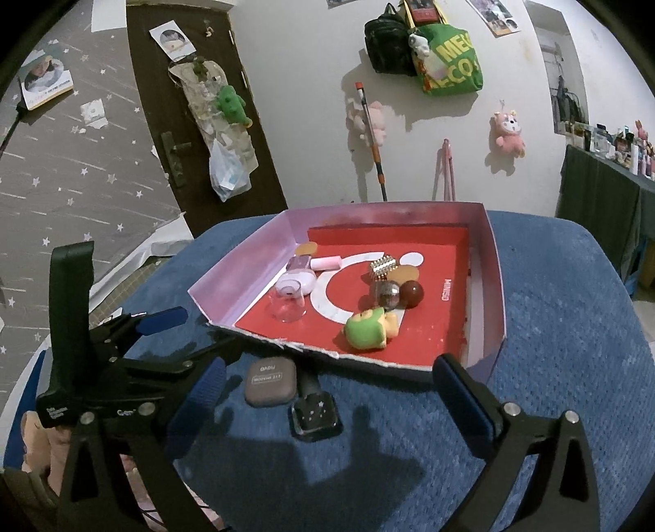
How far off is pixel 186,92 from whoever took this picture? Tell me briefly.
Around 76.5 centimetres.
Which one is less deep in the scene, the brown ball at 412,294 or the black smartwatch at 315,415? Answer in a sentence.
That would be the black smartwatch.
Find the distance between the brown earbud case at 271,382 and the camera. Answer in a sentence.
I'd say 20.6 centimetres.
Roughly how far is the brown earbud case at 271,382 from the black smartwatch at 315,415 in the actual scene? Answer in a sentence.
It comes to 5.6 centimetres.
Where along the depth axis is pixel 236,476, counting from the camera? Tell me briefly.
About 15.2 centimetres.
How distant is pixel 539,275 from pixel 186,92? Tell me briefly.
Straight line: 137.9 centimetres.
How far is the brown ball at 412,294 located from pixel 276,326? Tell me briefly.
About 15.5 centimetres apart.
